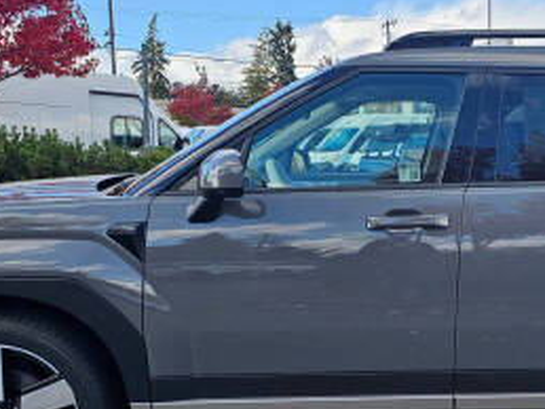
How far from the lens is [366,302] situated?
3506 mm

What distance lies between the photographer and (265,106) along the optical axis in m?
3.77

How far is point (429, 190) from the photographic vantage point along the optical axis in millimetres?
3547

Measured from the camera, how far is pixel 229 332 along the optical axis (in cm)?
359

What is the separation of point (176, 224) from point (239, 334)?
1.58 feet

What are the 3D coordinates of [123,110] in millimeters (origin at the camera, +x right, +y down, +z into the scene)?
(-3188, -2033, 21380)

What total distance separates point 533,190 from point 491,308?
49cm

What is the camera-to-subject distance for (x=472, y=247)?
3.45 meters

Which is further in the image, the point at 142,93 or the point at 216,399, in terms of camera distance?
the point at 142,93

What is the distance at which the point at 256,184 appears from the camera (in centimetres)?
366

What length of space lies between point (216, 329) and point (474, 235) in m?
1.05

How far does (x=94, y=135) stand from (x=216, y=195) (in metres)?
17.6

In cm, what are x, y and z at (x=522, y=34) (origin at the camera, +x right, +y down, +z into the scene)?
(102, -70, 374)

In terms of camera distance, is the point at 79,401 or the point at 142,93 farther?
the point at 142,93

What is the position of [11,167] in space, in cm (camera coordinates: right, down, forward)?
(-344, -47, 1329)

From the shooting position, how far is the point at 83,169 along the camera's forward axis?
46.8 ft

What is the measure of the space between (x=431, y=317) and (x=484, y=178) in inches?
22.8

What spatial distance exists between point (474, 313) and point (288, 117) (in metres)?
1.06

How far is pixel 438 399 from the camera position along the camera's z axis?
11.6 feet

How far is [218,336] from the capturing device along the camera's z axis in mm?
3597
